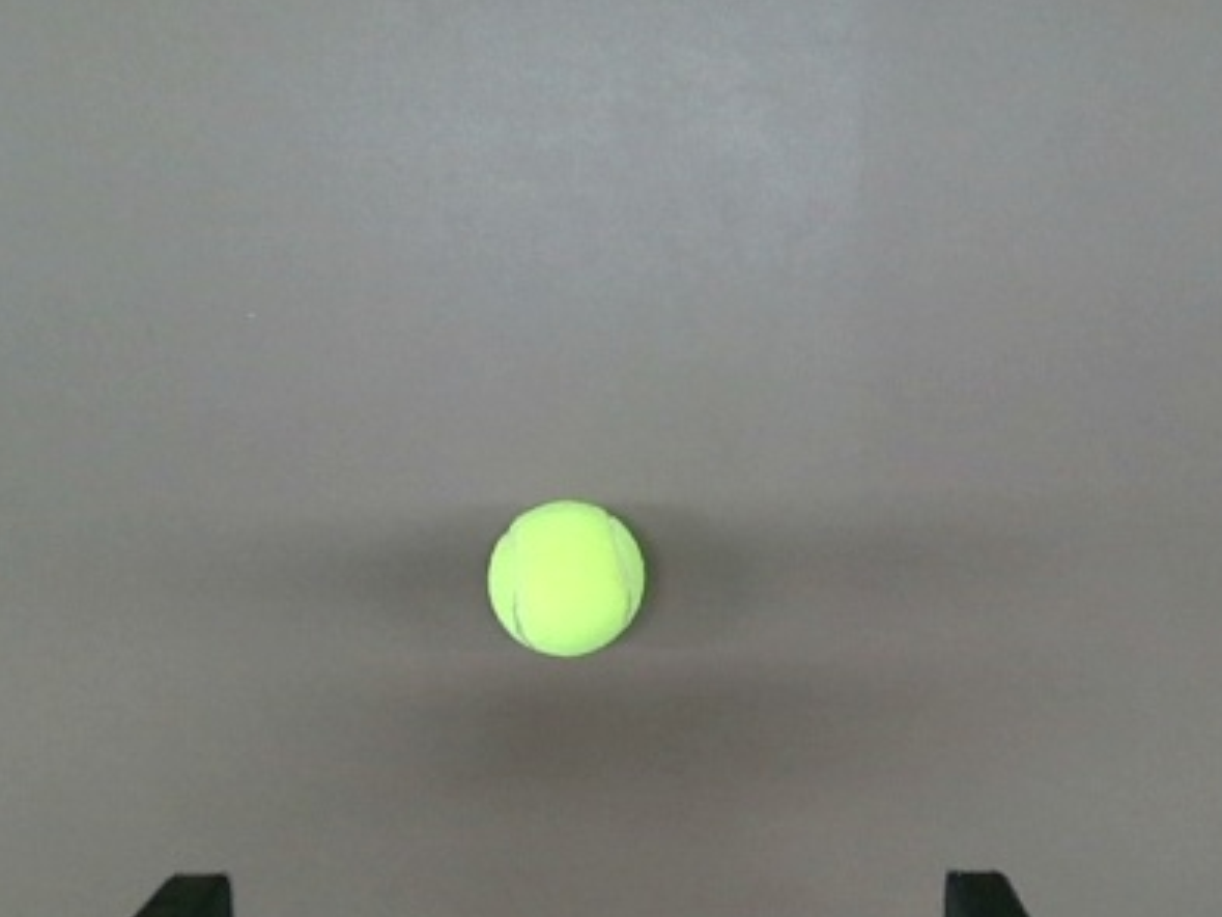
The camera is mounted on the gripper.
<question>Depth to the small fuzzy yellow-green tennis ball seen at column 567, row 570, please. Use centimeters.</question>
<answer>47.5 cm</answer>
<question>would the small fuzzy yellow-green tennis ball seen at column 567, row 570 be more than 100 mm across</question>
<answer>Nope</answer>
